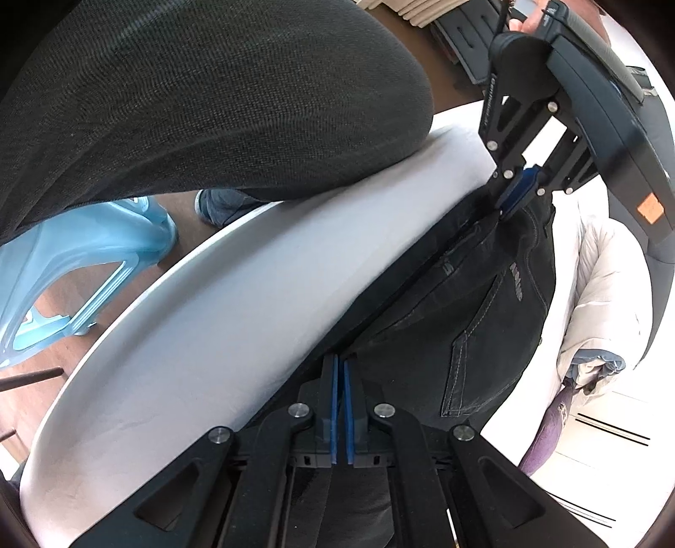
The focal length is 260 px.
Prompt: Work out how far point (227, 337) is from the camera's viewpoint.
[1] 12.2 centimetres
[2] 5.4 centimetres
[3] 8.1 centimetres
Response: 1

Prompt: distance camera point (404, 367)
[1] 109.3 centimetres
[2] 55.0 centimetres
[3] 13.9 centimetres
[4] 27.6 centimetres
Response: 3

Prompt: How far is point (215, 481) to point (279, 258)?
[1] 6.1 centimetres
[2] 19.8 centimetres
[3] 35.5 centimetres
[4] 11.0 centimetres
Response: 4

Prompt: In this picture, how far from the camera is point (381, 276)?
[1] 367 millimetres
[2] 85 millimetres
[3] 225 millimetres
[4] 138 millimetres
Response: 4

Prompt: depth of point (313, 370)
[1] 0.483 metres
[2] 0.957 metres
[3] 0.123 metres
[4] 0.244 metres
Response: 3

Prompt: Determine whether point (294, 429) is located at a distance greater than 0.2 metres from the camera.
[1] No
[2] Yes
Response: 1

